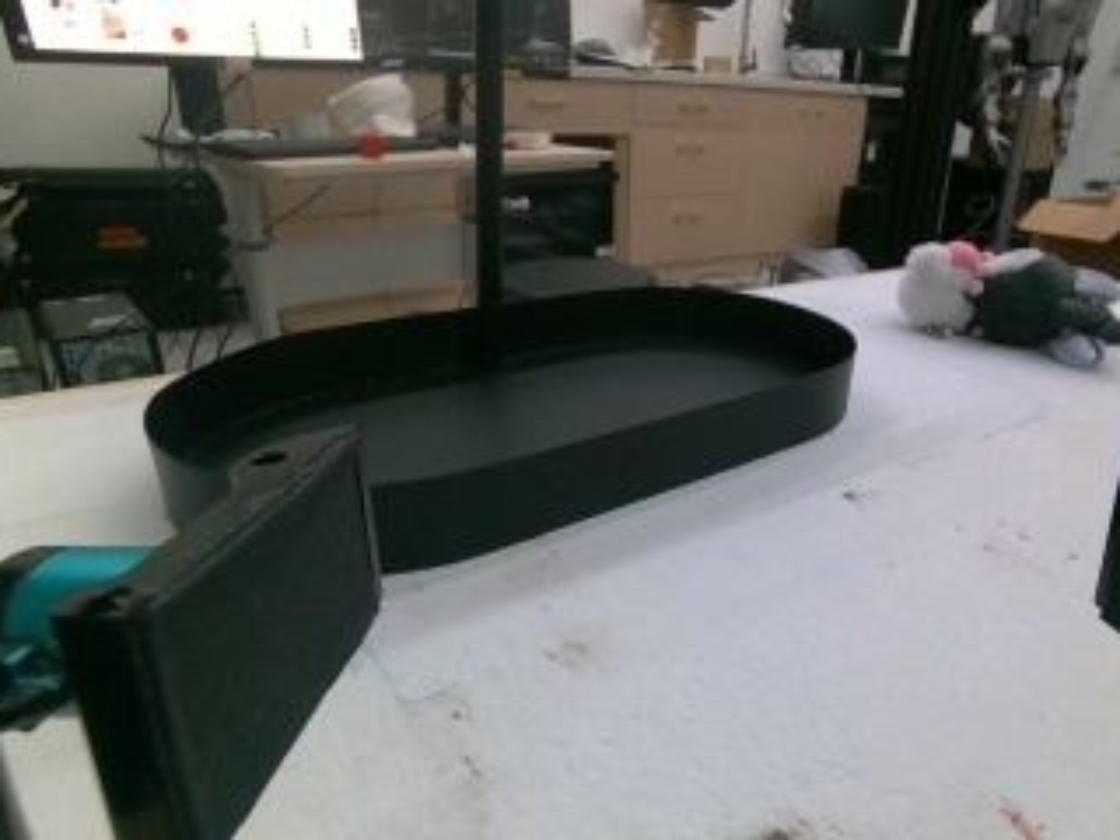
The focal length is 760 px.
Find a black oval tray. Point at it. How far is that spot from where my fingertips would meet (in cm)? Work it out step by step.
Where the fingertips would meet: at (726, 469), depth: about 11.4 cm
Black oval tray: at (498, 421), depth: about 32.8 cm
Ahead = object depth - fingertip depth = 32.8 - 11.4 = 21.4 cm
Right of the fingertips: about -8.0 cm
Down from the fingertips: about -0.6 cm
Distance = sqrt(ahead^2 + right^2 + down^2) = sqrt(21.4^2 + (-8.0)^2 + (-0.6)^2) = 22.9 cm
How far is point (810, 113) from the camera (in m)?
3.278
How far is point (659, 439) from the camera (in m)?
0.264
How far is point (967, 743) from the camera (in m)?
0.173
